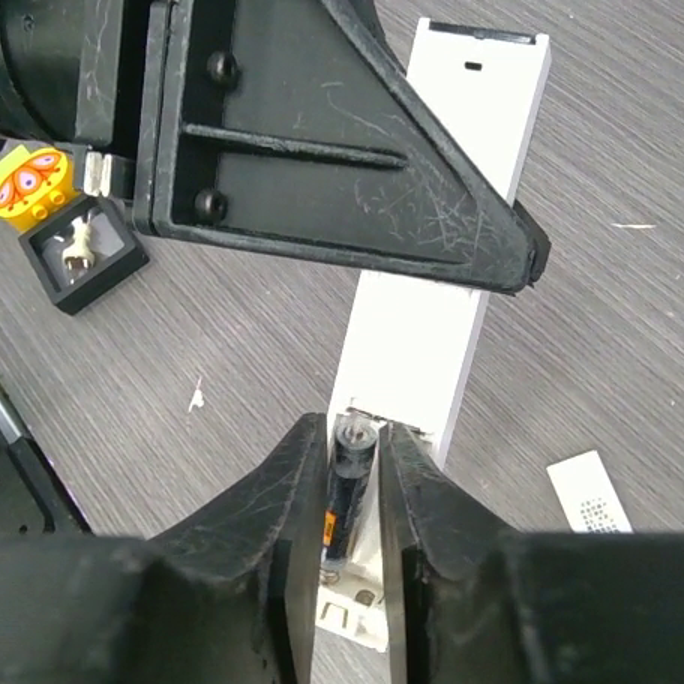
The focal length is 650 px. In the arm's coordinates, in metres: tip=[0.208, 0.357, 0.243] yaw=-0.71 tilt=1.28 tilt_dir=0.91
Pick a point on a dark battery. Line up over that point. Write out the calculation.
Dark battery: pixel (347, 488)
Going straight down, the gripper lands at: (351, 437)
Error right in the image ≈ -0.002 m
Error up in the image ≈ -0.011 m
Image right, in the arm's axes = (cos(yaw), sin(yaw)) = (cos(-0.71), sin(-0.71)) = (0.758, -0.652)
Image up, in the arm's axes = (-sin(yaw), cos(yaw)) = (0.652, 0.758)
Move = error right × image right + error up × image up = -0.002 × (0.758, -0.652) + (-0.011) × (0.652, 0.758) = (-0.009, -0.007) m
New position = tip + move = (0.208, 0.357) + (-0.009, -0.007) = (0.199, 0.350) m
Length of the move = √((-0.009)² + (-0.007)²) = 0.011 m
Lined up before moving (within 0.02 m)? 0.011 < 0.02, so yes
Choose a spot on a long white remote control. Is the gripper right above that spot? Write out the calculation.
Long white remote control: pixel (429, 314)
Going straight down, the gripper lands at: (351, 437)
Error right in the image ≈ 0.019 m
Error up in the image ≈ 0.027 m
Image right, in the arm's axes = (cos(yaw), sin(yaw)) = (cos(-0.71), sin(-0.71)) = (0.758, -0.652)
Image up, in the arm's axes = (-sin(yaw), cos(yaw)) = (0.652, 0.758)
Move = error right × image right + error up × image up = 0.019 × (0.758, -0.652) + 0.027 × (0.652, 0.758) = (0.032, 0.008) m
New position = tip + move = (0.208, 0.357) + (0.032, 0.008) = (0.240, 0.365) m
Length of the move = √(0.032² + 0.008²) = 0.033 m
Lined up (within 0.02 m)? 0.033 ≥ 0.02, so no
